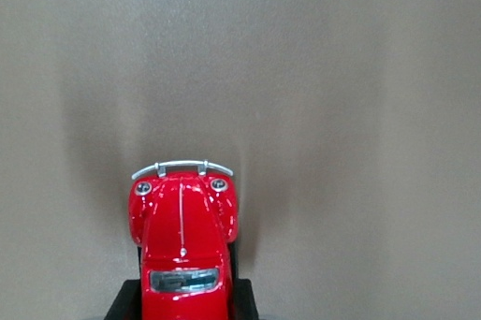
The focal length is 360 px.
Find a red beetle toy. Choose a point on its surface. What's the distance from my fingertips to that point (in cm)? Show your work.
Where the fingertips would meet: pixel (187, 299), depth ≈ 16.4 cm
Red beetle toy: pixel (182, 210), depth ≈ 13.6 cm
Ahead = object depth - fingertip depth = 13.6 - 16.4 = -2.8 cm
Right of the fingertips ≈ 0.0 cm
Down from the fingertips ≈ -4.4 cm
Total distance = sqrt(ahead^2 + right^2 + down^2) = sqrt((-2.8)^2 + 0.0^2 + (-4.4)^2) = 5.2 cm
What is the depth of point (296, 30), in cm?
15.1
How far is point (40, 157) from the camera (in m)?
0.157
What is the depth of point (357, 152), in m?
0.160
